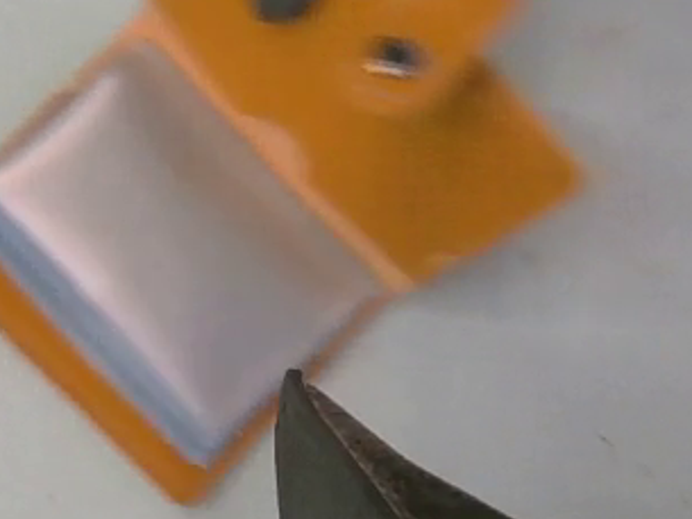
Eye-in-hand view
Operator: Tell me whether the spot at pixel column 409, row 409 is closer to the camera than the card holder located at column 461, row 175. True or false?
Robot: False
